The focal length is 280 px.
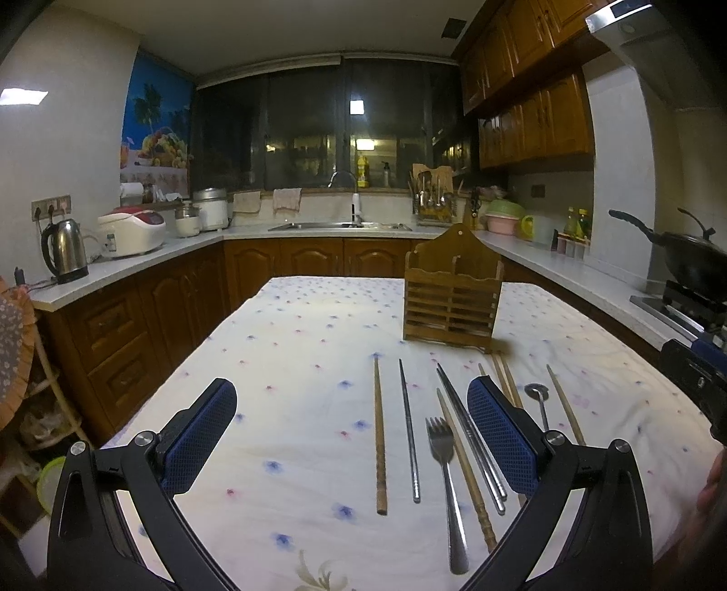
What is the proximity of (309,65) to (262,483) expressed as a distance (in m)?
2.50

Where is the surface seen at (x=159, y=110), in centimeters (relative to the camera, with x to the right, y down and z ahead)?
(-141.8, -140.4, 136.8)

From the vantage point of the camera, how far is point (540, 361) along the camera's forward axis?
345 millimetres

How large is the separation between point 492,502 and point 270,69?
2.65 m

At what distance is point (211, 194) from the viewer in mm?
1613

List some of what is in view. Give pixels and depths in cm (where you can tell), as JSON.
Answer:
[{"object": "kettle", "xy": [66, 250]}, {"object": "sink", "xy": [339, 225]}, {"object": "wooden utensil holder", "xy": [451, 291], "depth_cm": 38.2}, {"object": "metal spoon", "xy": [541, 405], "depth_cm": 26.0}, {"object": "metal fork", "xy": [447, 481], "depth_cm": 18.8}]

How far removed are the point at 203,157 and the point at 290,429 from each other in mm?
2501

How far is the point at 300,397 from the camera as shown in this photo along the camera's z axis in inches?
11.82

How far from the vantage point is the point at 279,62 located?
5.379ft

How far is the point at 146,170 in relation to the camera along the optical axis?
142.5 centimetres

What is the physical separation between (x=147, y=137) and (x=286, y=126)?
1.09 m

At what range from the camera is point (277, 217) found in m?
1.94

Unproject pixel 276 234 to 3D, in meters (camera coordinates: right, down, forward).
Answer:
(-0.394, -0.343, 1.446)

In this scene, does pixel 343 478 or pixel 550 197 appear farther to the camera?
pixel 550 197

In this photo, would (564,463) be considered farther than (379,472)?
No

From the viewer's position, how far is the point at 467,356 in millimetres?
381

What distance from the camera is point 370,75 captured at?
5.573 ft

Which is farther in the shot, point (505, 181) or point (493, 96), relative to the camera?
point (505, 181)
